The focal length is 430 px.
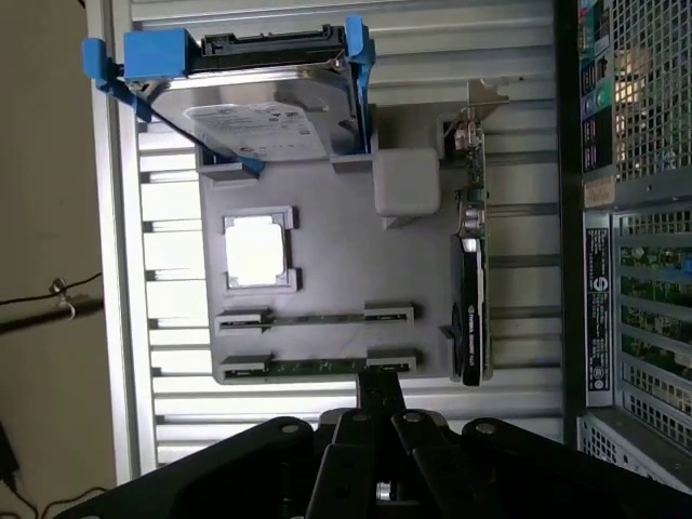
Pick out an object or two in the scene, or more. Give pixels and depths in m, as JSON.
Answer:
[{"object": "ram", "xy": [314, 366], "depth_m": 0.318}]

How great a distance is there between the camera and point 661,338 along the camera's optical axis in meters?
0.252

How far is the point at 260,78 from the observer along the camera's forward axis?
7.02 inches

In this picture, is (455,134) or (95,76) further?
(455,134)

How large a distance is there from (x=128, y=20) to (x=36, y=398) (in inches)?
51.54

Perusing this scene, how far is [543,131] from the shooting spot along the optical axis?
1.043 ft

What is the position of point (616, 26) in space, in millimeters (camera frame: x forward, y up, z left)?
(253, 143, -164)

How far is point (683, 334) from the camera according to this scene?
233 mm

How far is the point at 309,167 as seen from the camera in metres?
0.322

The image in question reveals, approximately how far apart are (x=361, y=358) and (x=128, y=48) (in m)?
0.242

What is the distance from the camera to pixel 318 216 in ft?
1.059

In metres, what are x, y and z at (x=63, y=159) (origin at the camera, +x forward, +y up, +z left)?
(1.211, 0.302, 0.811)

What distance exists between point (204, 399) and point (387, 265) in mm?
184

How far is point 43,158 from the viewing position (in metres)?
1.218

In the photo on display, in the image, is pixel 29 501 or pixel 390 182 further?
pixel 29 501

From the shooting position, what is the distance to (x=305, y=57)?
0.174 meters

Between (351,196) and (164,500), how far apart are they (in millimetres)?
266

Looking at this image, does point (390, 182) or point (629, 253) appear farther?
point (629, 253)
